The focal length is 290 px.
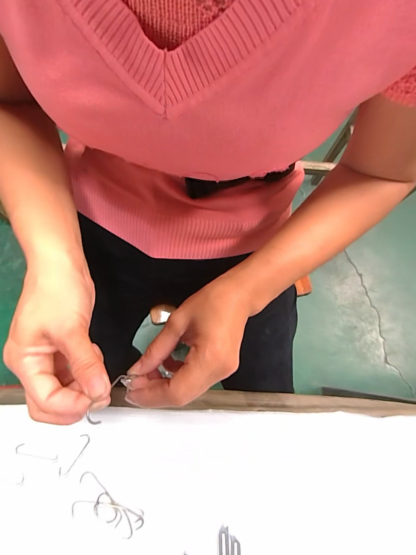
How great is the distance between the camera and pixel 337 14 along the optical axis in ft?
0.47

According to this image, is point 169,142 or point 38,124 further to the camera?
point 38,124

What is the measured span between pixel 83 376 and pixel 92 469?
0.510ft

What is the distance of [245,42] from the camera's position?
0.15 metres

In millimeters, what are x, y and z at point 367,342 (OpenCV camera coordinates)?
(599, 248, 1107)

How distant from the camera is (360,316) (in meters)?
1.14

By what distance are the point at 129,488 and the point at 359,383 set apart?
0.99 metres

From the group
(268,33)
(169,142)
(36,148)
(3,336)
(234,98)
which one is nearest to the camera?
(268,33)

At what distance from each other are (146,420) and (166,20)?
323 millimetres

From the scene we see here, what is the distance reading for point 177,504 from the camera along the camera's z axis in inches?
11.03

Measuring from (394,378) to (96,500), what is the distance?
1.12 metres

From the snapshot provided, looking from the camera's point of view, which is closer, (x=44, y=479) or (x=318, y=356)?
(x=44, y=479)

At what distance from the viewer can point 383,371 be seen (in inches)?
42.18

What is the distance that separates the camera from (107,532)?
269 millimetres

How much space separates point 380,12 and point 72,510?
1.405ft

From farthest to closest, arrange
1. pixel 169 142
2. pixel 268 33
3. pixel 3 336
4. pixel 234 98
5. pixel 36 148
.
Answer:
pixel 3 336 → pixel 36 148 → pixel 169 142 → pixel 234 98 → pixel 268 33

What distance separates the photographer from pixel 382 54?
0.16 metres

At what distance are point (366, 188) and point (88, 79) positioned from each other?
24.4 centimetres

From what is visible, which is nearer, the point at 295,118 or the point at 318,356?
the point at 295,118

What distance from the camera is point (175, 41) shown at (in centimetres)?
16.2

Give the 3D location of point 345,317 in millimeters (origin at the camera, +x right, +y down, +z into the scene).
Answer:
(529, 159, 1139)

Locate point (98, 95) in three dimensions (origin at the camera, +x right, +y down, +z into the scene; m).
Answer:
(-0.068, -0.112, 0.182)

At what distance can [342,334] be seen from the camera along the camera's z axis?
1.12 m
